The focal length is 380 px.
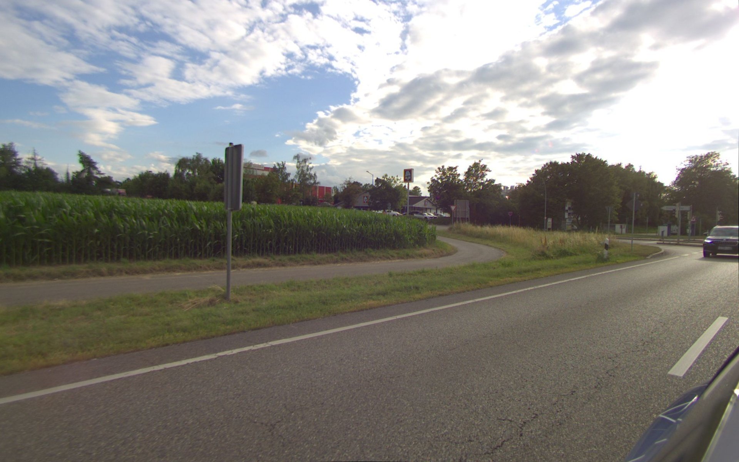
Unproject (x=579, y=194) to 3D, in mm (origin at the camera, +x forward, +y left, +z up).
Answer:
(63495, -35772, 5098)

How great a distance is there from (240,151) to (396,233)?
13.4 metres

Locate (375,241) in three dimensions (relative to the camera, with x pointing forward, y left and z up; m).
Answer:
(19.09, -0.52, -0.74)

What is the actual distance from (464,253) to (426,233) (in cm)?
255

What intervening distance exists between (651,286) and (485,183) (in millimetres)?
69706

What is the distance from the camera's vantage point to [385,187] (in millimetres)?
69533

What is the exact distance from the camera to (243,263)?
13.2m

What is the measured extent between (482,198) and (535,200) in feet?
43.5

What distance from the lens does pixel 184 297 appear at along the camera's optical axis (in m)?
8.35

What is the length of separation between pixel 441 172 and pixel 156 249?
220ft

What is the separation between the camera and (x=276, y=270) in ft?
43.5

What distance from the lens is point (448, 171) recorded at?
73.9 meters

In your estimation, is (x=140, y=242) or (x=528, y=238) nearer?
(x=140, y=242)

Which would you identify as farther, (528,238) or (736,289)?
(528,238)

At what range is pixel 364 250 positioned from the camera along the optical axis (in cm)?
1847

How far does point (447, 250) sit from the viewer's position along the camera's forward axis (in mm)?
23519

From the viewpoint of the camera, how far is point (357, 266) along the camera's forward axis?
15.3 metres

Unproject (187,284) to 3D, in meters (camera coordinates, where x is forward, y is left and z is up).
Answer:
(10.07, 4.66, -1.47)

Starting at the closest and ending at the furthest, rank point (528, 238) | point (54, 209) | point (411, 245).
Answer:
point (54, 209), point (411, 245), point (528, 238)

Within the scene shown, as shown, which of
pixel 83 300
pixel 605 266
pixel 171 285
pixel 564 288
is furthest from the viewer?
pixel 605 266

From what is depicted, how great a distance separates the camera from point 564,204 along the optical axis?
59880 mm

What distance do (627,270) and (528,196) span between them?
55.0m

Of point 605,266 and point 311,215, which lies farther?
point 311,215
